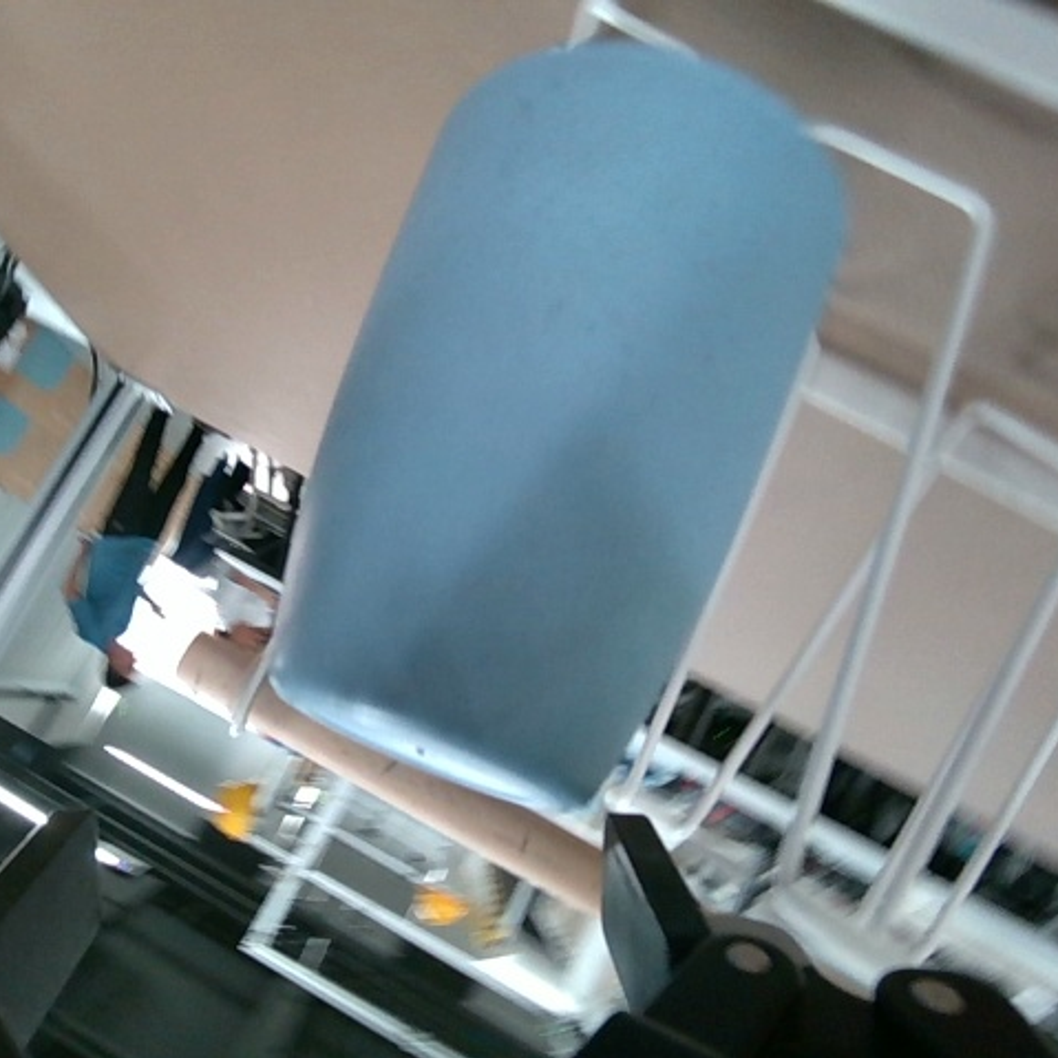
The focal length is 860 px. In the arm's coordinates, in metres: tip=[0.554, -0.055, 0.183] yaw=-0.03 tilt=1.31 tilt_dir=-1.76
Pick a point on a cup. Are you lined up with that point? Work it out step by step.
Cup: pixel (553, 420)
Spot straight below the gripper: (758, 118)
Offset right in the image ~ -0.006 m
Offset up in the image ~ 0.062 m (measured parallel to the ground, though from here the point appears below the landing spot)
Image right, in the arm's axes = (cos(yaw), sin(yaw)) = (cos(-0.03), sin(-0.03)) = (1.000, -0.030)
Image up, in the arm's axes = (-sin(yaw), cos(yaw)) = (0.030, 1.000)
Move = offset right * image right + offset up * image up = -0.006 * (1.000, -0.030) + 0.062 * (0.030, 1.000) = (-0.004, 0.062) m
Goal = tip + move = (0.554, -0.055) + (-0.004, 0.062) = (0.550, 0.007) m
Distance to move = sqrt((-0.004)**2 + 0.062**2) = 0.062 m
Lined up (within 0.02 m)? 0.062 >= 0.02, so no
